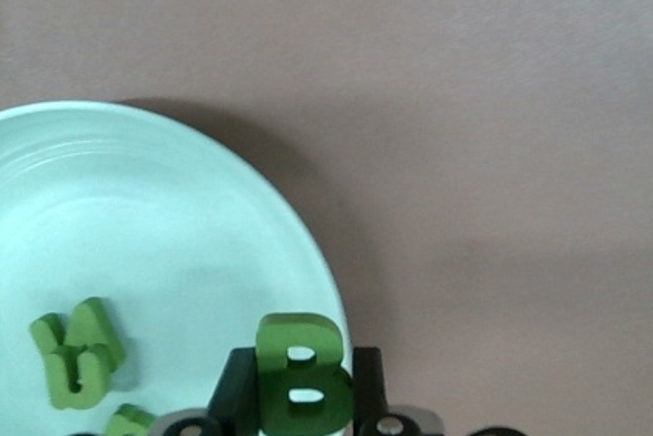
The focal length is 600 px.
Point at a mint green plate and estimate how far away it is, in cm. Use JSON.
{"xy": [43, 207], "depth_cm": 24.3}
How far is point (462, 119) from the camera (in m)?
0.233
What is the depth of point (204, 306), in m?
0.245
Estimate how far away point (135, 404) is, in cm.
25.4
